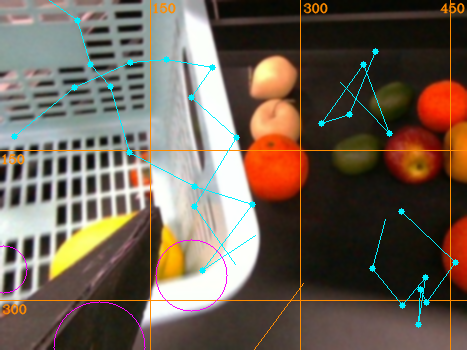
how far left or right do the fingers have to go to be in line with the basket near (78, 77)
20.8 centimetres to the left
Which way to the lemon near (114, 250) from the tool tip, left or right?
left
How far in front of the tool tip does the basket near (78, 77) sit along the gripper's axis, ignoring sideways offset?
approx. 27.5 centimetres
